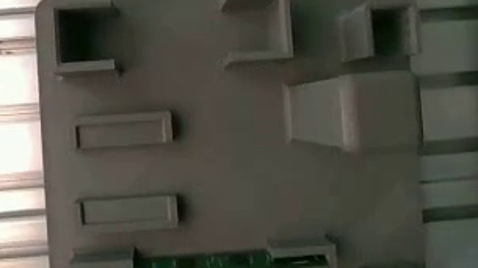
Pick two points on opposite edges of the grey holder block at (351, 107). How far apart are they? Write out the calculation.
Actual size ≈ 2.8 cm
Opposite edges: (349, 76), (355, 152)
Size in the image = √((355 - 349)² + (152 - 76)²) = 76 px
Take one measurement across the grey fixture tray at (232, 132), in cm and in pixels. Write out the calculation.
Actual size ≈ 21.6 cm
Opposite edges: (46, 181), (417, 160)
Size in the image = √((417 - 46)² + (181 - 160)²) = 372 px
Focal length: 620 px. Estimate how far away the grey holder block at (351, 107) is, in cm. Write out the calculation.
Depth = focal length × actual size / size in the image = 620 × 2.8 / 76 = 22.8 cm
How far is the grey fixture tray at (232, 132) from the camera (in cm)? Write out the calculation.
Depth = focal length × actual size / size in the image = 620 × 21.6 / 372 = 36.0 cm
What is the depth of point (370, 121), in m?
0.224
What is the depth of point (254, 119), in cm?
36.0
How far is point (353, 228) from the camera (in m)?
0.361
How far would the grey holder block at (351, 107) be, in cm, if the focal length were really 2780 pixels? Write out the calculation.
Depth = focal length × actual size / size in the image = 2780 × 2.8 / 76 = 102.4 cm
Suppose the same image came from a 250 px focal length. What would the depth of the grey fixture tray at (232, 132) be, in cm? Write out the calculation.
Depth = focal length × actual size / size in the image = 250 × 21.6 / 372 = 14.5 cm
